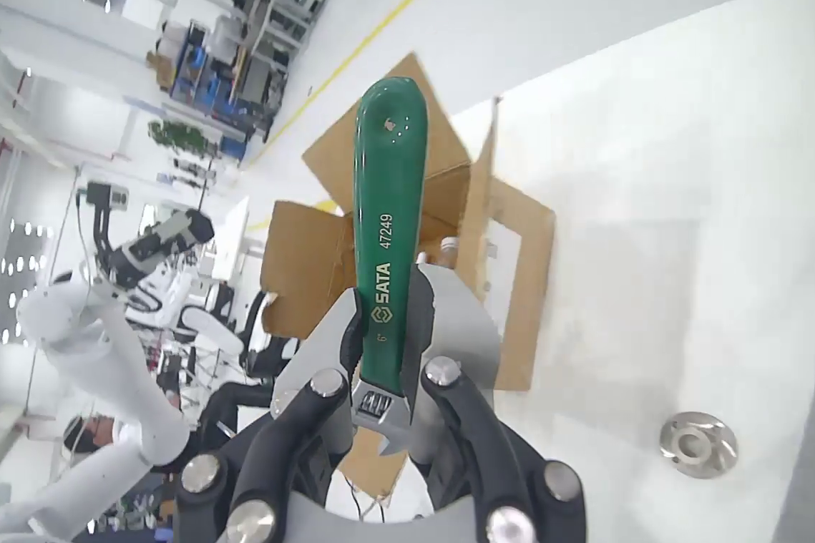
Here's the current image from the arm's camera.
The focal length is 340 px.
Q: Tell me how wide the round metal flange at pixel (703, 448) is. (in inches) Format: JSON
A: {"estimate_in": 2.3}
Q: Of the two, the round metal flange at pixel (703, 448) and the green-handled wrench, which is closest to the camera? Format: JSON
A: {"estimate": "green-handled wrench"}
